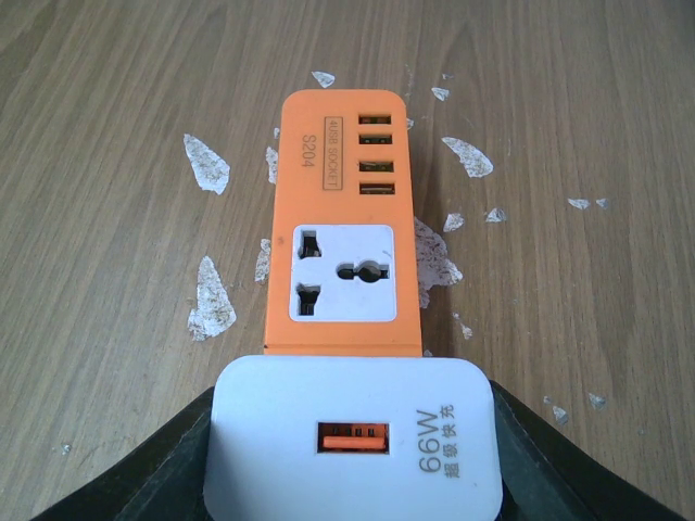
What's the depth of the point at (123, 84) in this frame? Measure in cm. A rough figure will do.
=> 21
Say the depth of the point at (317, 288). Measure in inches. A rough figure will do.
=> 5
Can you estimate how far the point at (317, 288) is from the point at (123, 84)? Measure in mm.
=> 157
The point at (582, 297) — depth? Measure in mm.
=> 170
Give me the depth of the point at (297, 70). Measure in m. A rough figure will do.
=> 0.21
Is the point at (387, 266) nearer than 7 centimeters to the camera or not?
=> no
